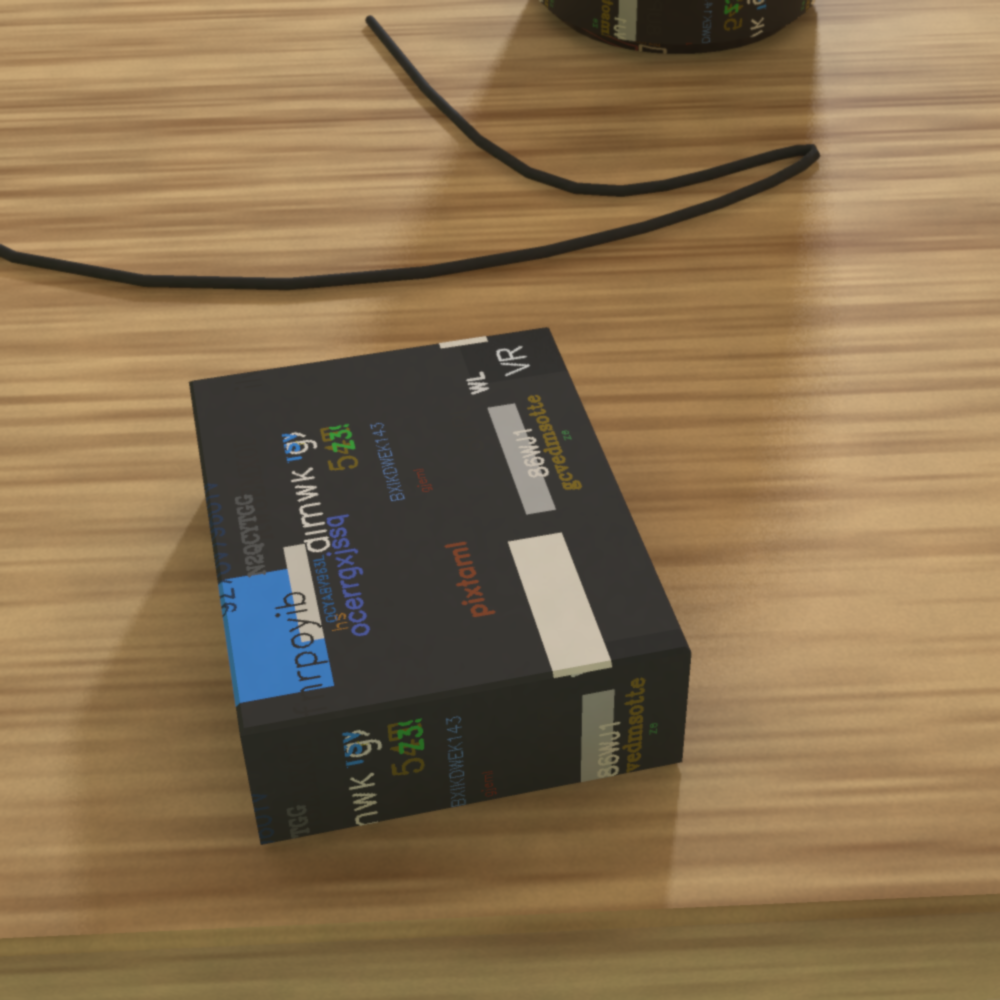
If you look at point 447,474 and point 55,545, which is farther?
point 55,545

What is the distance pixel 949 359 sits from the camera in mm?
368

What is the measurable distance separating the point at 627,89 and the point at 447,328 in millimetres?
126

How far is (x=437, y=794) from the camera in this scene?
27.2cm

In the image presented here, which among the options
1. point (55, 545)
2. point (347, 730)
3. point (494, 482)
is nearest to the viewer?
point (347, 730)

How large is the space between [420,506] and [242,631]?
1.63 inches

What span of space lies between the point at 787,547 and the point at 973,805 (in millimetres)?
68

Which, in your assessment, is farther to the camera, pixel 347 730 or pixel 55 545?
pixel 55 545

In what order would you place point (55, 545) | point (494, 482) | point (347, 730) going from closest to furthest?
point (347, 730), point (494, 482), point (55, 545)

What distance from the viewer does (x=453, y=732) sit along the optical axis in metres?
0.263

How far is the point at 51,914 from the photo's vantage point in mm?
262

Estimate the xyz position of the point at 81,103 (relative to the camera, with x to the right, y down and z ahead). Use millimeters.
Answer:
(-120, -114, 468)

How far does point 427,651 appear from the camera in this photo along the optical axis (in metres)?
0.264

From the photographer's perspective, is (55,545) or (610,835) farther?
(55,545)

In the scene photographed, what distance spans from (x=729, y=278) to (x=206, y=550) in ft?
0.485

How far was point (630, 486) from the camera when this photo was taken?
0.338 meters

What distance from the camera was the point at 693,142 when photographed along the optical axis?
0.445 m

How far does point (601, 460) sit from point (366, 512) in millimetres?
44

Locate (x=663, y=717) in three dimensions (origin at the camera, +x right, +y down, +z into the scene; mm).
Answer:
(27, 36, 273)

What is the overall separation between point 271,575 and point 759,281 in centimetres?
16.7

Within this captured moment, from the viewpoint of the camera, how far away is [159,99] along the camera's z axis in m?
0.469

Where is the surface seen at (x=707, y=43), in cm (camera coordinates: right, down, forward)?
(6.1, -13.3, 47.6)

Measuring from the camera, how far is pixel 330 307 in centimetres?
38.9
